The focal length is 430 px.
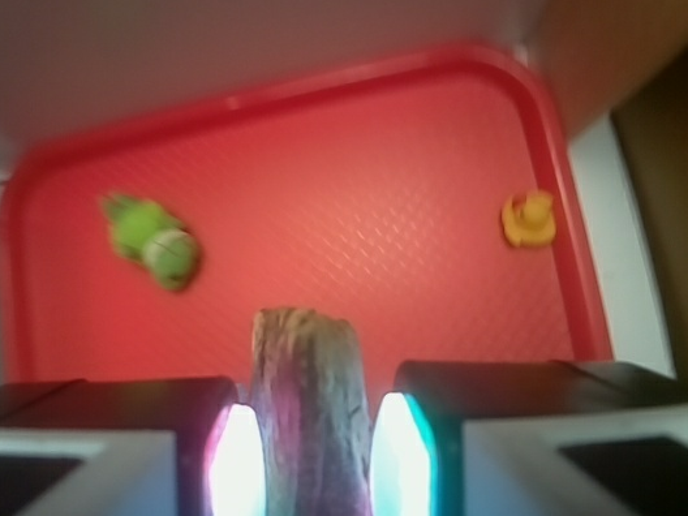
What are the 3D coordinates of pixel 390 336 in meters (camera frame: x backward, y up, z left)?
(-0.272, -0.049, -0.029)

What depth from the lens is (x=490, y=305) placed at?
270 millimetres

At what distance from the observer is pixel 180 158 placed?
0.935ft

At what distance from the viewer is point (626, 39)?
0.639ft

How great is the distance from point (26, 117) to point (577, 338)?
0.373 meters

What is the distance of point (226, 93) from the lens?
273mm

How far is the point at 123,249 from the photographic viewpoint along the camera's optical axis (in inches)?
10.34

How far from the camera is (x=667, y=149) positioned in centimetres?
24.6

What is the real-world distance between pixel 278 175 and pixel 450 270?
125 mm

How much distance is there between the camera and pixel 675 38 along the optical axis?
0.167 m

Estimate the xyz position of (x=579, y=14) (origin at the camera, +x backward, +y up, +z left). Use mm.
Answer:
(-219, 126, -123)

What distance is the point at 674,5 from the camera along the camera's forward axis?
15.9cm

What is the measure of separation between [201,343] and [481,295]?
181 mm

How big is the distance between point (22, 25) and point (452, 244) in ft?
0.867

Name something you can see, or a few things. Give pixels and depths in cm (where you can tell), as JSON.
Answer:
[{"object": "chip", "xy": [308, 425]}, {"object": "plush", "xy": [151, 240], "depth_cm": 25.8}, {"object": "duck", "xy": [529, 218], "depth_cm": 25.2}, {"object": "tray", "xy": [297, 133], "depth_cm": 28.2}]
